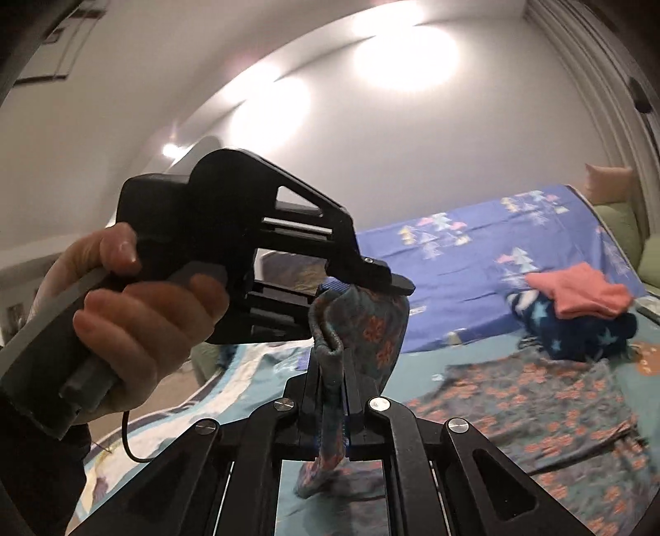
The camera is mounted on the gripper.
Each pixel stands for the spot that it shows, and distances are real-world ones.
[INFO] Distance (the spot at 417,257, the spot at 499,236): 445 mm
[INFO] the spot at 449,274 depth from viewpoint: 1044 mm
[INFO] camera-to-spot at 499,236 distance: 1012 mm
